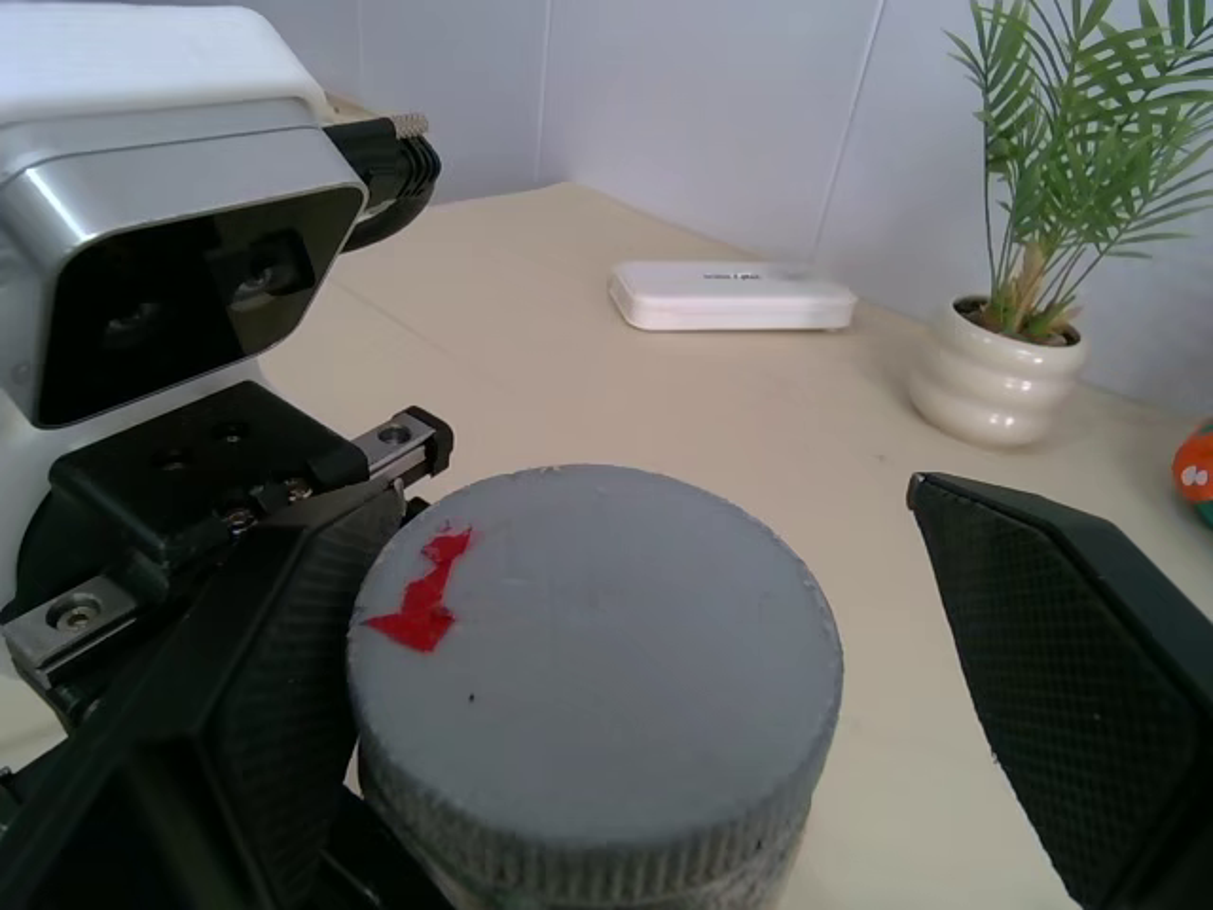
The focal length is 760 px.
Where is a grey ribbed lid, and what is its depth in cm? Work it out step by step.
Location: (613, 730)
Endpoints: (351, 686), (840, 686)
Apparent size = 840 − 351 = 489 px
Real size ≈ 4.4 cm
Depth = focal length × real size ÷ apparent size = 760 × 4.4 ÷ 489 = 6.8 cm
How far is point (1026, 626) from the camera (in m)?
0.075
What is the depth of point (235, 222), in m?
0.093
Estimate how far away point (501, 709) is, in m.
0.064
